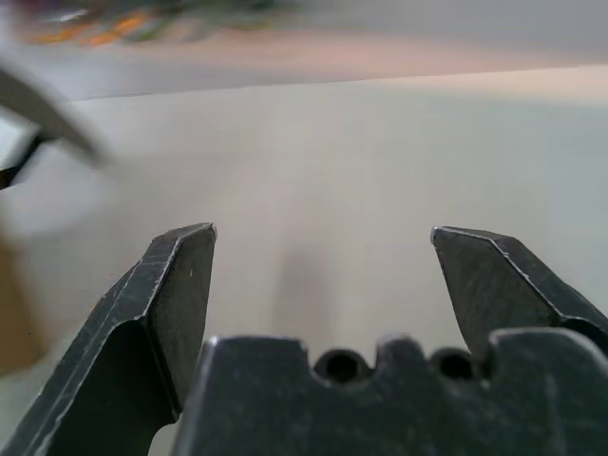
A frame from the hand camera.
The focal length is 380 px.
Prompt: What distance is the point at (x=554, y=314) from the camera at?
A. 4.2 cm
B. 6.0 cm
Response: B

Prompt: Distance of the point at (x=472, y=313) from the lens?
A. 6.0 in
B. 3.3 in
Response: B

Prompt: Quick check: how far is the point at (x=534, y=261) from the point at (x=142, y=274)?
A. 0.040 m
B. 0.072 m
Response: B

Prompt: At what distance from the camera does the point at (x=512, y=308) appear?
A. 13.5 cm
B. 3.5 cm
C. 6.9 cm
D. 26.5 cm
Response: C

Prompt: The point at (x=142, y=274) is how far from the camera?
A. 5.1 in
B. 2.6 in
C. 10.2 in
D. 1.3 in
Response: B

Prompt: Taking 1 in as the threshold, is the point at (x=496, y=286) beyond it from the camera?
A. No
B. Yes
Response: B

